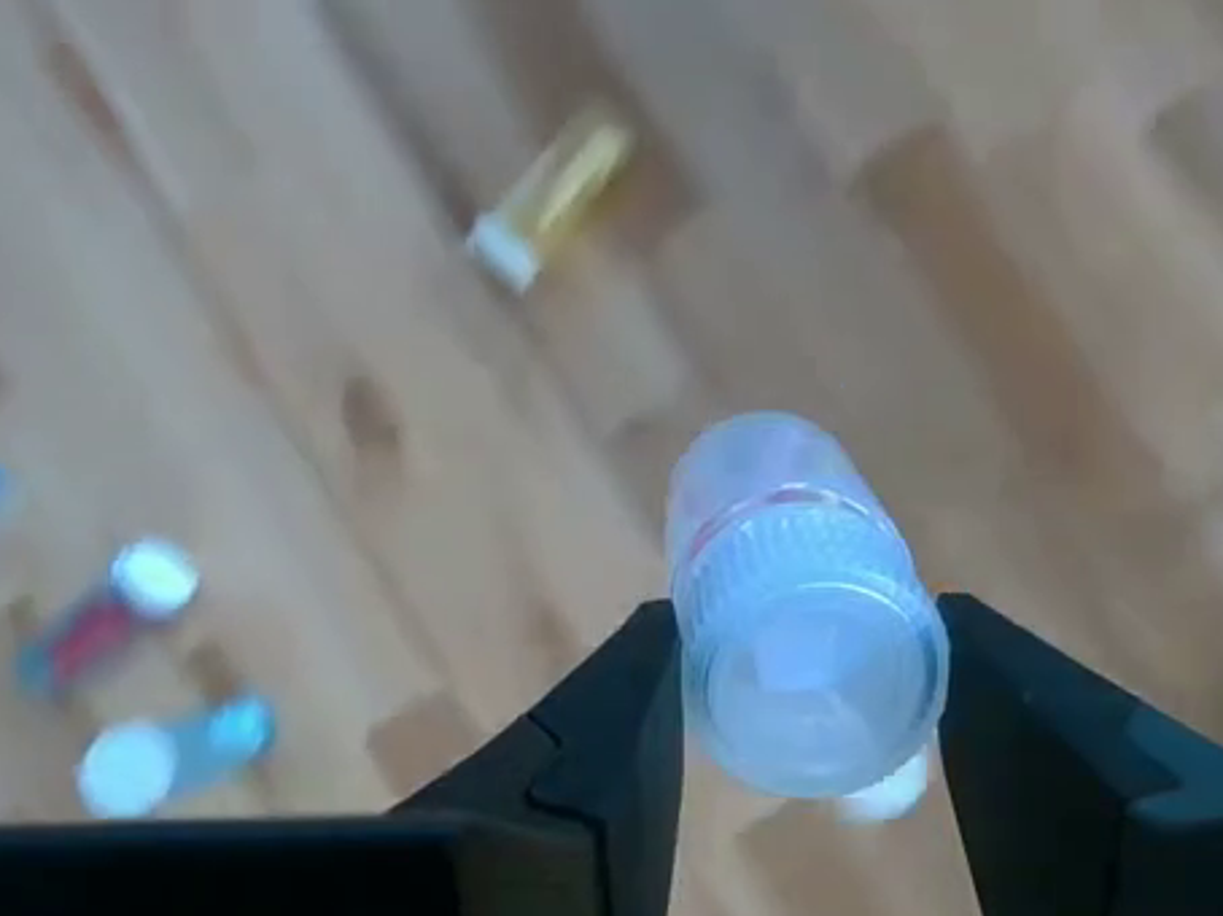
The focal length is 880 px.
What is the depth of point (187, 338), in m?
0.331
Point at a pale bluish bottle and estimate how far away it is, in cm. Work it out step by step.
Position in the image: (814, 647)
Endpoints: (680, 618), (926, 590)
Size in the image = sqrt((926 - 680)^2 + (618 - 590)^2) = 248 px
Real size: about 2.7 cm
Distance from the camera = focal length * real size / size in the image = 880 * 2.7 / 248 = 9.6 cm
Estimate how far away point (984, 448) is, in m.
0.303
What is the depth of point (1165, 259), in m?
0.298
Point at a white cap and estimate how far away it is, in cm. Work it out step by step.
Position in the image: (127, 771)
Endpoints: (79, 770), (176, 770)
Size in the image = 176 - 79 = 97 px
Real size: about 3.0 cm
Distance from the camera = focal length * real size / size in the image = 880 * 3.0 / 97 = 27.2 cm
